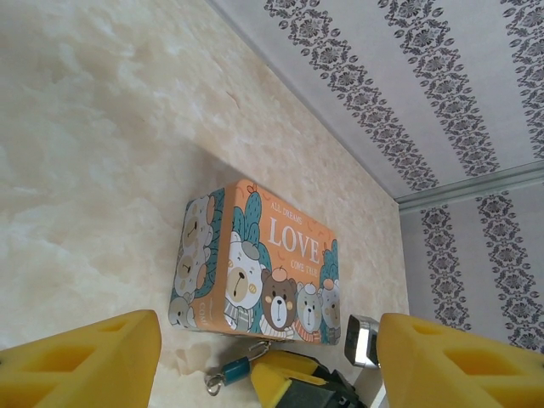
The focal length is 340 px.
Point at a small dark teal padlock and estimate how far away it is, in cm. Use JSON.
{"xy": [236, 370], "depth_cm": 31.0}
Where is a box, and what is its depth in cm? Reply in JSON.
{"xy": [257, 263], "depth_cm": 28.4}
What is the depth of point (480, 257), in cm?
76.4
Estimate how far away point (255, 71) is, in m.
0.495
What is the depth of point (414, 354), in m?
0.073
